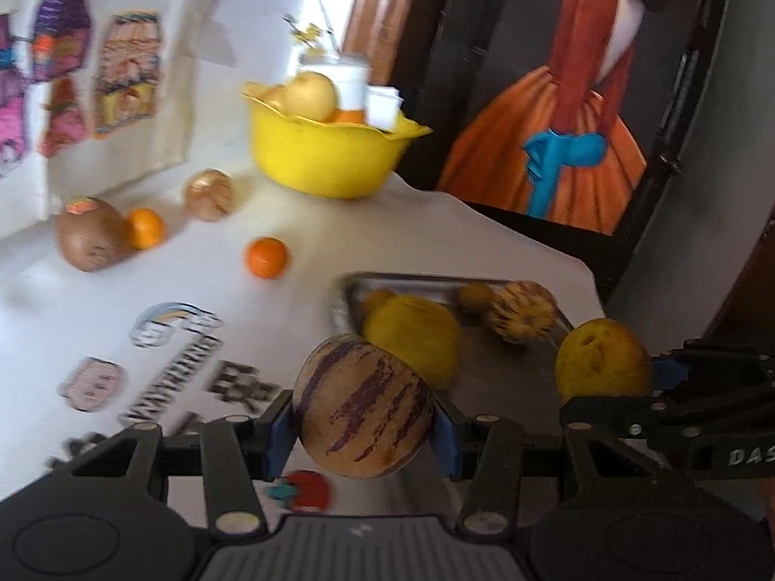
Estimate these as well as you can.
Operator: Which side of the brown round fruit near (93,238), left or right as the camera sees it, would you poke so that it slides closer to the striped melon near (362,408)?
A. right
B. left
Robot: B
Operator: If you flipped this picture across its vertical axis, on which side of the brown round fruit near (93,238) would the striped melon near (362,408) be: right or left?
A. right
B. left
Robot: B
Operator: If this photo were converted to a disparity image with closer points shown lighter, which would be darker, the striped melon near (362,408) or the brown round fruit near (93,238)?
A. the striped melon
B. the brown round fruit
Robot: B
